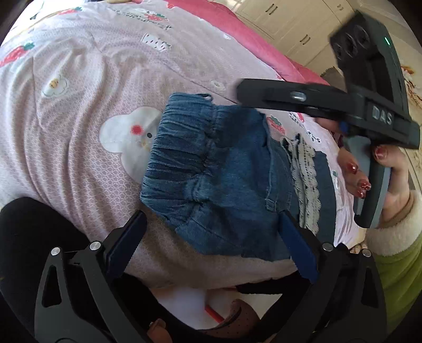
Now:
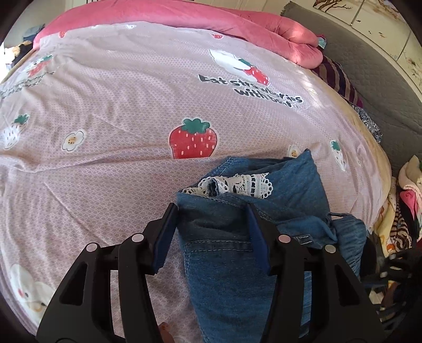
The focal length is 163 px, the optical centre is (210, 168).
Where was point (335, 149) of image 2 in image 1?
[334, 175]
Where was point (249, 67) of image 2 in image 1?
hidden
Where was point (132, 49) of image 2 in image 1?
[235, 58]
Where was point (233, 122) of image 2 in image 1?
[290, 130]
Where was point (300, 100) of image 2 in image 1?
[319, 141]
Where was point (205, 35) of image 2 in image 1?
[272, 73]
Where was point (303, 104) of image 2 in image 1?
[320, 144]
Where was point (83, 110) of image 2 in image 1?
[220, 75]
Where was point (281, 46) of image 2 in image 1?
hidden
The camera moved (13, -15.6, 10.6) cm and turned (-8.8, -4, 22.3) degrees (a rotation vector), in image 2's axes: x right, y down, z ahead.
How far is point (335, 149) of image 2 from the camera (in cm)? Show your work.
In image 1: (334, 175)
Lens distortion: too large to triangulate
Depth ≈ 26.9 cm
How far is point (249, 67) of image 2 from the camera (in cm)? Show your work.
In image 1: hidden, so can't triangulate
Depth ≈ 33.7 cm
